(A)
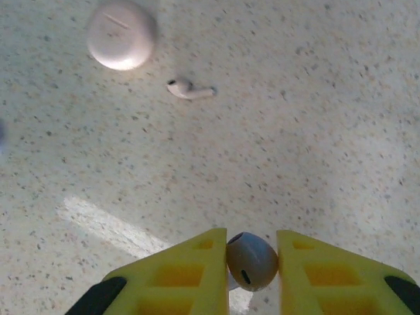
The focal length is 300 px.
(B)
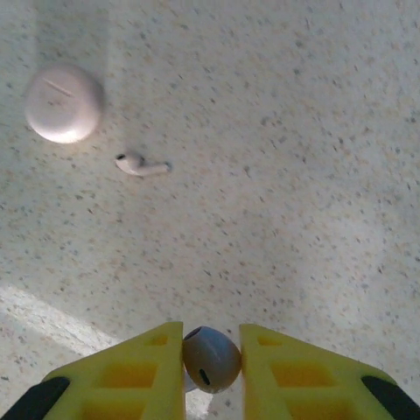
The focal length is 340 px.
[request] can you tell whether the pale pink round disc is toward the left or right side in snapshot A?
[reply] left
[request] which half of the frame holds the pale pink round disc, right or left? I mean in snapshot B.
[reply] left
